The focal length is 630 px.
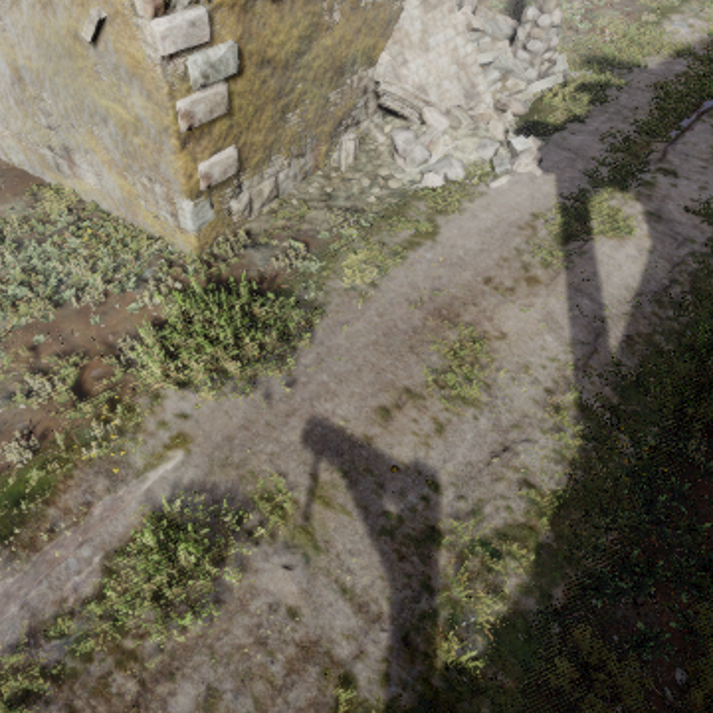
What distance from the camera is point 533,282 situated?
815cm

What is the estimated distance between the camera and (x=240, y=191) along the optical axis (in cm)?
878

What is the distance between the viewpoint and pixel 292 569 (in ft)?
18.9

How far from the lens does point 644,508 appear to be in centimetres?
618

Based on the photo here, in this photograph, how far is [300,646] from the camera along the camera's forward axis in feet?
17.5

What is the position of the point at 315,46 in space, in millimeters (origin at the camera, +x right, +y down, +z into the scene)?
(-537, -4245, 8646)

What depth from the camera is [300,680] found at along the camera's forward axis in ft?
16.9

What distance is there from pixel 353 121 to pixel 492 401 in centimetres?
561

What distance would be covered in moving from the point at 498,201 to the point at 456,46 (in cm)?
311

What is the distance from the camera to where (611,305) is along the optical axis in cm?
780

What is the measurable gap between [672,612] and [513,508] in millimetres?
1618

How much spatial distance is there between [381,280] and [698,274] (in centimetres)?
418

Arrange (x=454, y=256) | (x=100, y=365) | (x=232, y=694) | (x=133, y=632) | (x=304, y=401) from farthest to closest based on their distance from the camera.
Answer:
(x=454, y=256) → (x=100, y=365) → (x=304, y=401) → (x=133, y=632) → (x=232, y=694)

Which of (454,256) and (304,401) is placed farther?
(454,256)

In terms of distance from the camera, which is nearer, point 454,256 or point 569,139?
point 454,256

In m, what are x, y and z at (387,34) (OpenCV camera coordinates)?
(0.50, -5.05, 9.87)

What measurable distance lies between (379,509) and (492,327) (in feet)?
9.18

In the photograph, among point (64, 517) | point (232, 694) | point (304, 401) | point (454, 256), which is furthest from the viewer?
point (454, 256)

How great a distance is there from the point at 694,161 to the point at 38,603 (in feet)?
34.7

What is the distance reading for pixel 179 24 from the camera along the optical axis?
670cm

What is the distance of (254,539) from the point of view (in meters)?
5.97

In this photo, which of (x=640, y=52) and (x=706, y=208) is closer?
(x=706, y=208)

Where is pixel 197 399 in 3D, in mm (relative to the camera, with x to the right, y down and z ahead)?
(-1746, 464, 7077)
